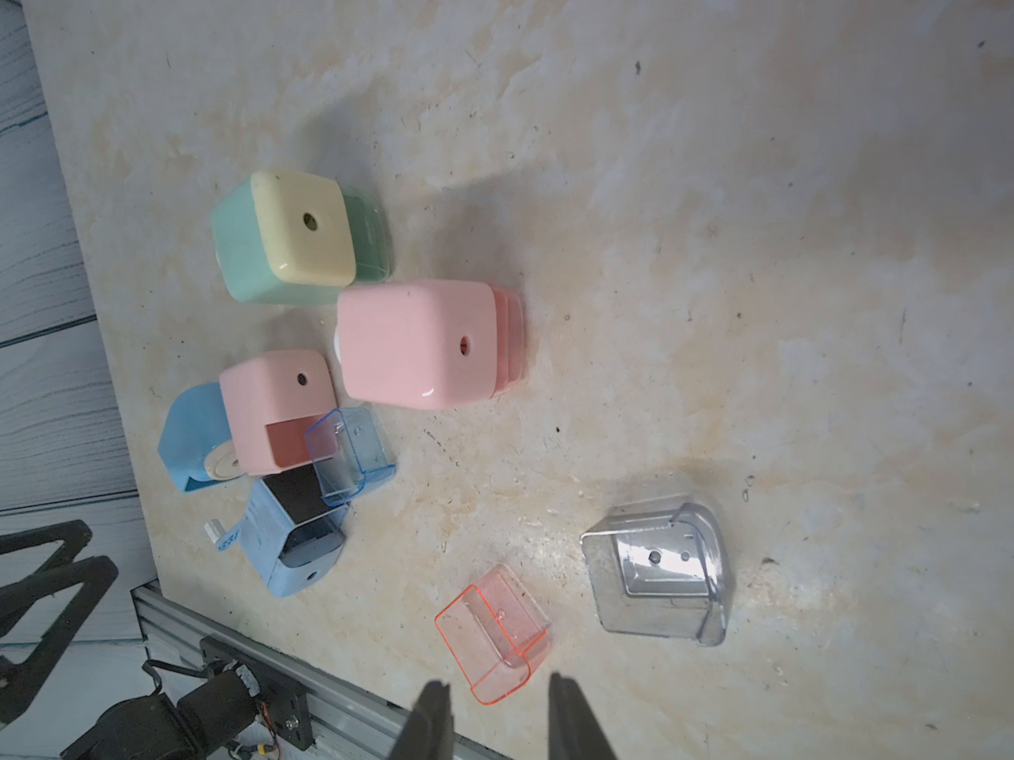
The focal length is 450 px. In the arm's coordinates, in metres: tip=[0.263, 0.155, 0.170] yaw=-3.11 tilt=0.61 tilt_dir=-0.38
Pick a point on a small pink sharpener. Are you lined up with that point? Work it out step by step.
Small pink sharpener: at (279, 395)
Spot straight below the gripper: (679, 477)
Offset right in the image ≈ -0.249 m
Offset up in the image ≈ 0.022 m
Image right, in the arm's axes = (cos(yaw), sin(yaw)) = (cos(-3.11), sin(-3.11)) = (-1.000, -0.032)
Image up, in the arm's axes = (-sin(yaw), cos(yaw)) = (0.032, -1.000)
Move = offset right * image right + offset up * image up = -0.249 * (-1.000, -0.032) + 0.022 * (0.032, -1.000) = (0.250, -0.014) m
Goal = tip + move = (0.263, 0.155) + (0.250, -0.014) = (0.513, 0.141) m
Distance to move = sqrt(0.250^2 + (-0.014)^2) = 0.250 m
Lined up (within 0.02 m)? 0.250 >= 0.02, so no
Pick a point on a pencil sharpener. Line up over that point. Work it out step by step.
Pencil sharpener: at (302, 238)
Spot straight below the gripper: (679, 477)
Offset right in the image ≈ -0.182 m
Offset up in the image ≈ 0.108 m
Image right, in the arm's axes = (cos(yaw), sin(yaw)) = (cos(-3.11), sin(-3.11)) = (-1.000, -0.032)
Image up, in the arm's axes = (-sin(yaw), cos(yaw)) = (0.032, -1.000)
Move = offset right * image right + offset up * image up = -0.182 * (-1.000, -0.032) + 0.108 * (0.032, -1.000) = (0.185, -0.102) m
Goal = tip + move = (0.263, 0.155) + (0.185, -0.102) = (0.448, 0.053) m
Distance to move = sqrt(0.185^2 + (-0.102)^2) = 0.211 m
Already lined up (within 0.02 m)? 0.211 >= 0.02, so no
